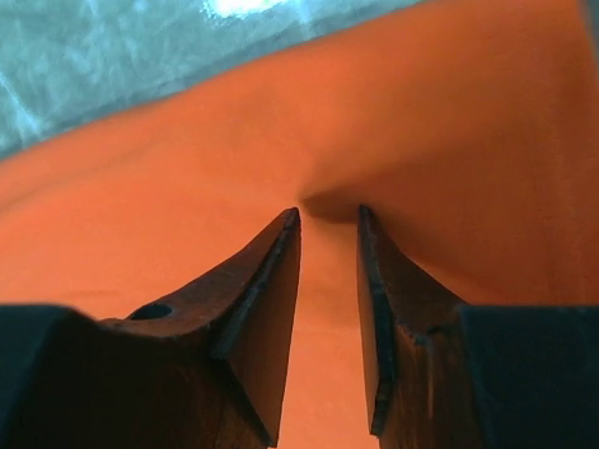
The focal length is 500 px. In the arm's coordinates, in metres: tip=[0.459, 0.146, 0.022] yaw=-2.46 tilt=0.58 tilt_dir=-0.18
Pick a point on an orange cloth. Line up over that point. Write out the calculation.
Orange cloth: at (452, 112)
Where the gripper would land: (329, 219)
Offset right in the picture: about 0.034 m
Offset up in the picture: about 0.039 m
Picture right, in the arm's axes = (cos(yaw), sin(yaw)) = (cos(-2.46), sin(-2.46)) = (-0.777, -0.630)
Picture up, in the arm's axes = (-sin(yaw), cos(yaw)) = (0.630, -0.777)
Move = offset right * picture right + offset up * picture up = 0.034 * (-0.777, -0.630) + 0.039 * (0.630, -0.777) = (-0.002, -0.052) m
Goal = tip + move = (0.459, 0.146) + (-0.002, -0.052) = (0.457, 0.094) m
Length of the move = sqrt((-0.002)^2 + (-0.052)^2) = 0.052 m
Lined up already (within 0.02 m)? 0.052 >= 0.02, so no
